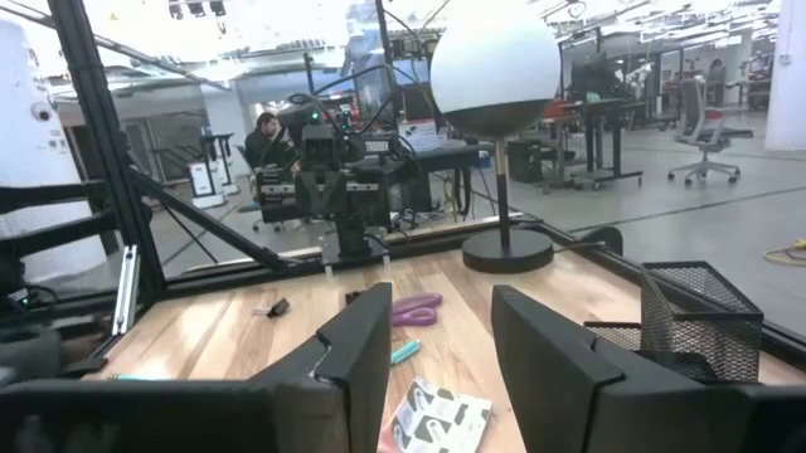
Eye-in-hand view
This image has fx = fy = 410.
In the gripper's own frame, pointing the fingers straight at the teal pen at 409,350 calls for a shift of 1 cm to the left and 23 cm down.
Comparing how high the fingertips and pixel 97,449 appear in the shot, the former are higher.
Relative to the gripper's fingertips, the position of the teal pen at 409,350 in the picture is lower.
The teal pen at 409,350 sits 37 cm from the gripper's fingertips.
